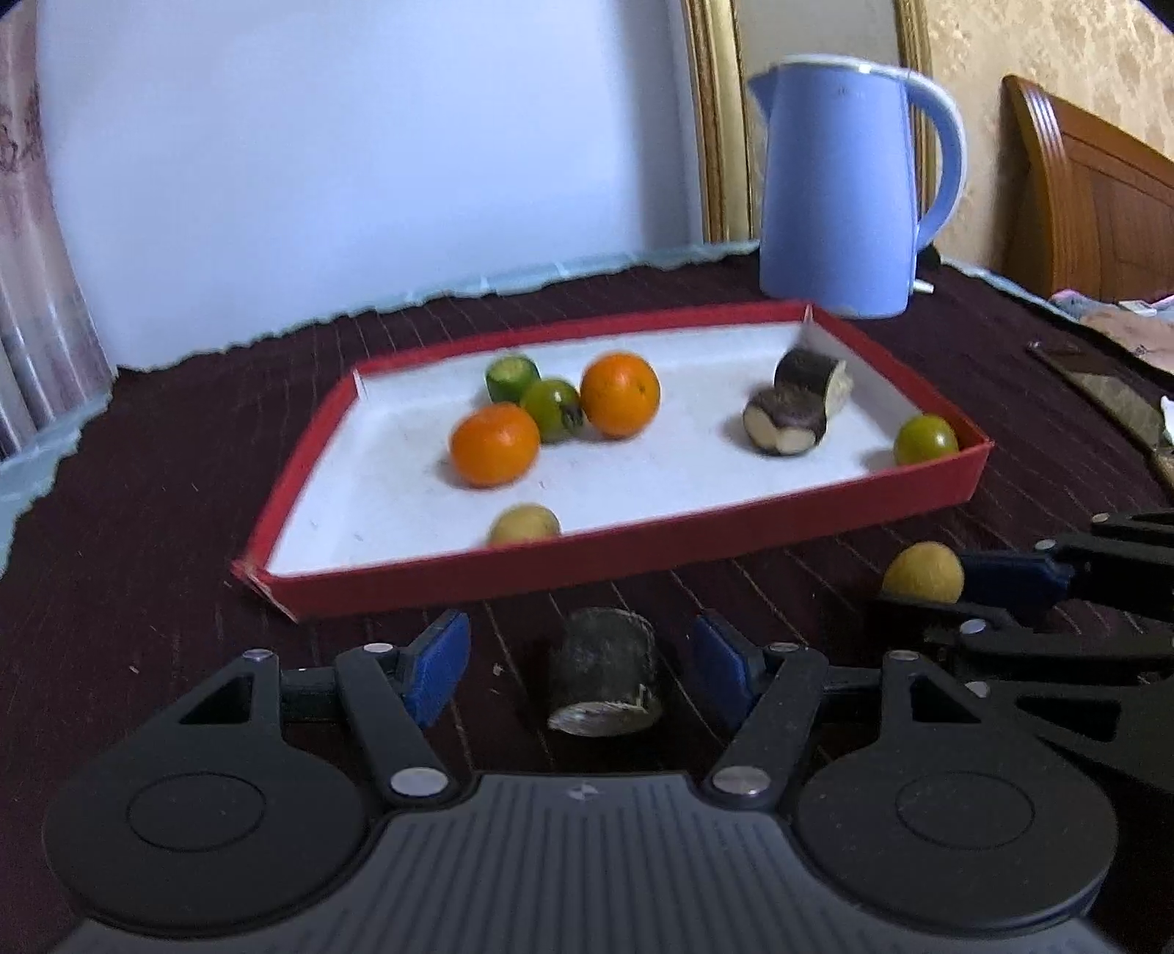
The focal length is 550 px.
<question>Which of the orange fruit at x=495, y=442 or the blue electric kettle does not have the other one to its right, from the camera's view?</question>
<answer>The blue electric kettle.</answer>
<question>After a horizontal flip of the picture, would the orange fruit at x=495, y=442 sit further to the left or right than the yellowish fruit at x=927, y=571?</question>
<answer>Right.</answer>
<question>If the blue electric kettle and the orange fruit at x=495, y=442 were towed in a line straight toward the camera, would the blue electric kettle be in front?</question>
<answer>No.</answer>
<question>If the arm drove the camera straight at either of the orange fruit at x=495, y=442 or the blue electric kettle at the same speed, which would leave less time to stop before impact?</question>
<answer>The orange fruit.</answer>
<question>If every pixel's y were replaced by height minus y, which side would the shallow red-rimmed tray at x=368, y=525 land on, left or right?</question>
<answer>Left.</answer>
